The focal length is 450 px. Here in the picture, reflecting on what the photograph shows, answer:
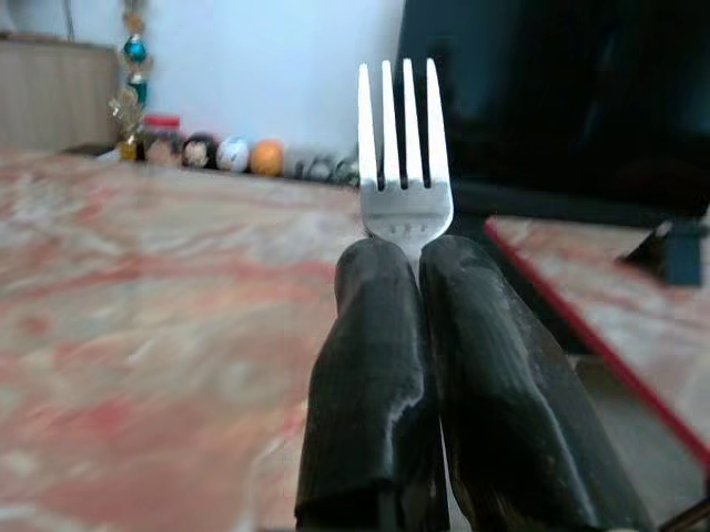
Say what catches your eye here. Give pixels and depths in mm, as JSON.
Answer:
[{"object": "silver fork", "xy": [407, 207], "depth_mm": 112}]

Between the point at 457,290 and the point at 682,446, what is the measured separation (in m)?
0.362

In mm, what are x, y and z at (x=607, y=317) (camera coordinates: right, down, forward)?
(270, 60, 469)

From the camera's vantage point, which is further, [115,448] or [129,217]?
[129,217]

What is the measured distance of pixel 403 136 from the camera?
0.130m

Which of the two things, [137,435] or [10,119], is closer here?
[137,435]

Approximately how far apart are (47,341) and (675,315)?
23.79 inches

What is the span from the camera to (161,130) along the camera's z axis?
1.273 metres

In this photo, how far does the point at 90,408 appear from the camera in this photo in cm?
27.0

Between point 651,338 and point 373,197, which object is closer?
point 373,197

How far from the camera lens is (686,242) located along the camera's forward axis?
1.839 ft

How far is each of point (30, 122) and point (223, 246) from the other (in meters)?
0.837

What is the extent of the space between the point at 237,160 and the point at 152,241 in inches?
36.90

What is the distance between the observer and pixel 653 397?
35.7 centimetres

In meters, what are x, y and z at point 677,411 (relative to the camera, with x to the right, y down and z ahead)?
(0.249, 0.116, 0.339)

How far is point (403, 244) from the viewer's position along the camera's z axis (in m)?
0.107

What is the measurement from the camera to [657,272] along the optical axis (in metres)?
0.580

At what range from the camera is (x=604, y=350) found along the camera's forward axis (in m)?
0.421
